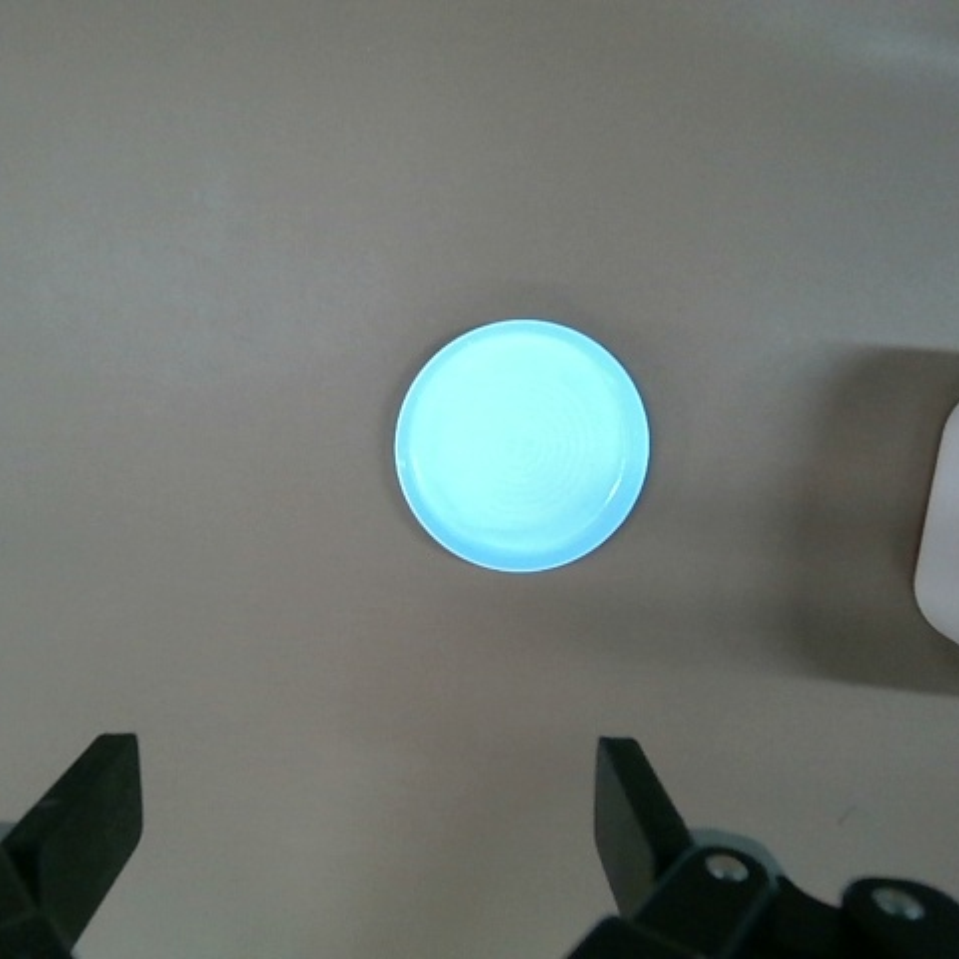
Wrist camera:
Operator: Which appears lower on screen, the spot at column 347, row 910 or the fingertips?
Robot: In the image, the spot at column 347, row 910 appears lower than the fingertips.
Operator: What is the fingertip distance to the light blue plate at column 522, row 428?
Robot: Around 43.9 centimeters to the light blue plate.
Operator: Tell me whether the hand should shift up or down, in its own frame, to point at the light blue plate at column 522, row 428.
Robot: Go up.
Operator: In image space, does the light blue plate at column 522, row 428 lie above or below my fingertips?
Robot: The light blue plate at column 522, row 428 appears above the fingertips in the image.
